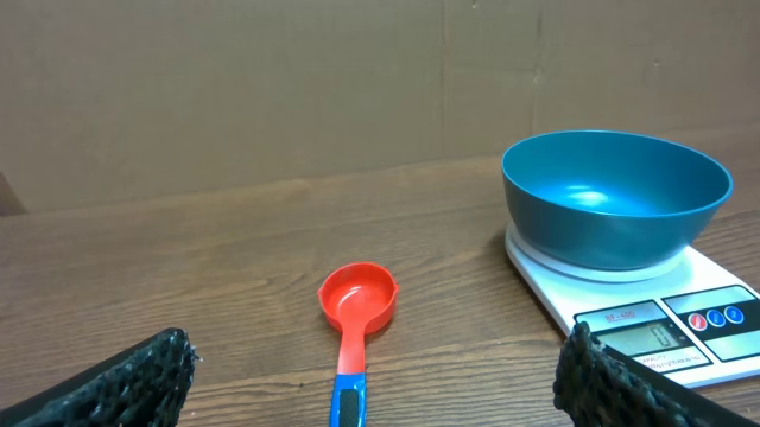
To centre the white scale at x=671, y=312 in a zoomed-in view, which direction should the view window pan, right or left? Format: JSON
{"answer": "right"}

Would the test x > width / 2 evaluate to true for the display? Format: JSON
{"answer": "yes"}

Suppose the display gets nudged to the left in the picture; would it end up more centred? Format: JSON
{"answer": "yes"}

